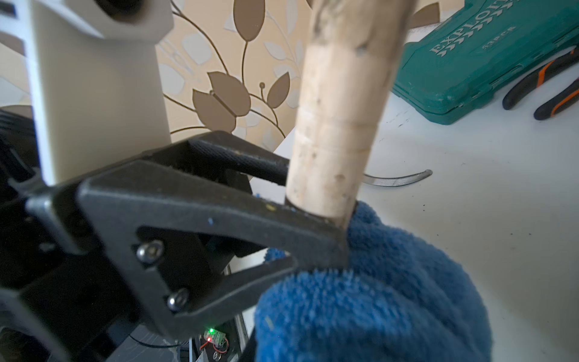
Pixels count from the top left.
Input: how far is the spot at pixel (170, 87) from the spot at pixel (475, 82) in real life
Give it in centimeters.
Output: 61.9 centimeters.
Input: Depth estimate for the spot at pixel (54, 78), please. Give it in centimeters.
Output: 6.9 centimeters.
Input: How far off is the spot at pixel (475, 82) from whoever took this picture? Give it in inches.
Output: 10.7 inches.
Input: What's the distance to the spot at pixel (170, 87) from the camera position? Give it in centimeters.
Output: 51.6 centimeters.
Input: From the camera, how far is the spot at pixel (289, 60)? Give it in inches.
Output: 24.6 inches.
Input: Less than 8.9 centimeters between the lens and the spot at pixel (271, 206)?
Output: Yes.
